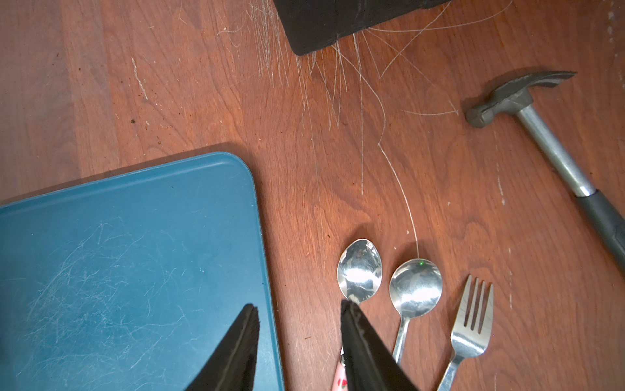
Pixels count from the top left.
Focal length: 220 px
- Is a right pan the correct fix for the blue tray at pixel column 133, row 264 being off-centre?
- No
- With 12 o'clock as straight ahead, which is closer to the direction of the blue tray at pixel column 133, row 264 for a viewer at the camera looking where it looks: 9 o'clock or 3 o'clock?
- 9 o'clock
